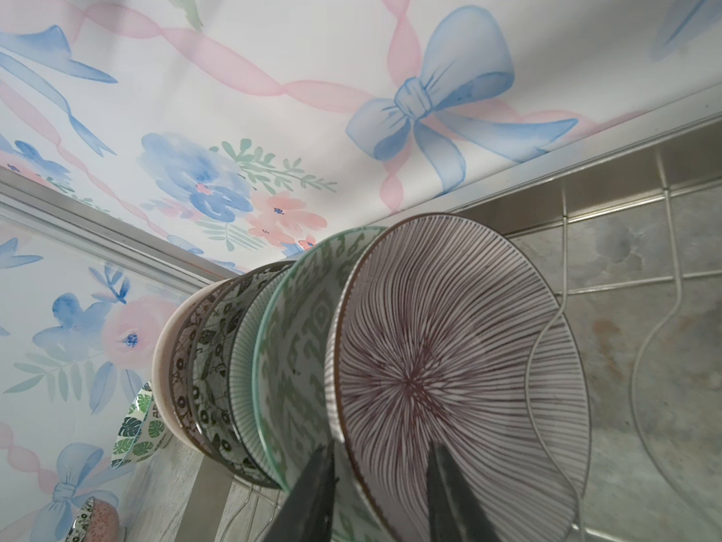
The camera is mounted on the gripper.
The distance from the camera to the dish rack at [671, 250] is 163 mm.
Going by the hand-eye camera, the hand must shift toward the dish rack at [671, 250] up.
Centering the tool tip on the dish rack at [671, 250] calls for a sideways translation of 145 mm right.
